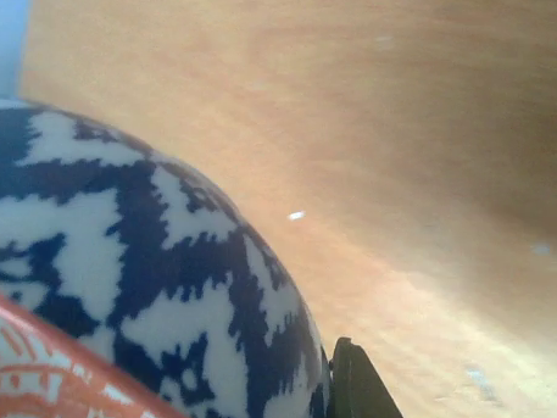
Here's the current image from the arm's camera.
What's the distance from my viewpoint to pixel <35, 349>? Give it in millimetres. 119 millimetres
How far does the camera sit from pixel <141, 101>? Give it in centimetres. 34.6 centimetres
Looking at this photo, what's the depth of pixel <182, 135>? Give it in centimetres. 31.0 centimetres
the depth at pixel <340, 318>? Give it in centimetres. 22.2 centimetres
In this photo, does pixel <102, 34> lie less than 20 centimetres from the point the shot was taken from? No
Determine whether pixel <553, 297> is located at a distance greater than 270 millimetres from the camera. No
